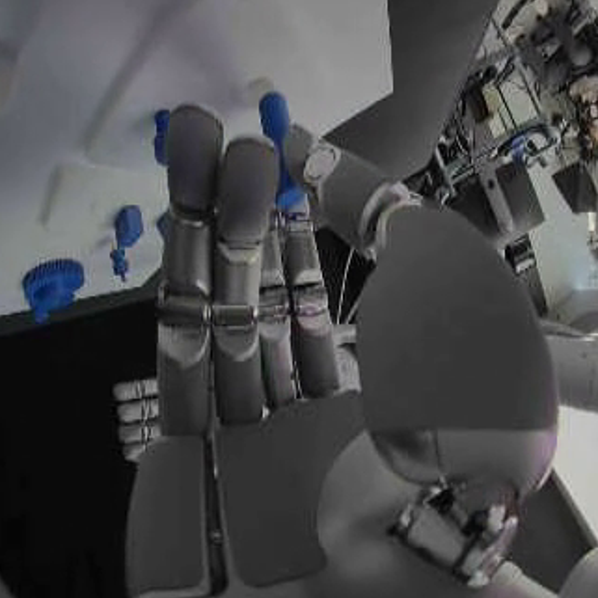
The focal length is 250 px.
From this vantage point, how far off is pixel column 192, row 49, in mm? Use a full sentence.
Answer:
The depth of pixel column 192, row 49 is 78 mm.
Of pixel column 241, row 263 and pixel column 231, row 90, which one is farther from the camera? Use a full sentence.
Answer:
Of the two, pixel column 231, row 90 and pixel column 241, row 263, the farther is pixel column 231, row 90.
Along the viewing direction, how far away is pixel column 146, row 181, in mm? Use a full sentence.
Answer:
Relative to the camera, pixel column 146, row 181 sits at a depth of 144 mm.
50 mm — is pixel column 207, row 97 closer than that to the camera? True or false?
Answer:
false
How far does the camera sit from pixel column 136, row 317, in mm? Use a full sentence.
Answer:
Pixel column 136, row 317 lies at roughly 747 mm from the camera.
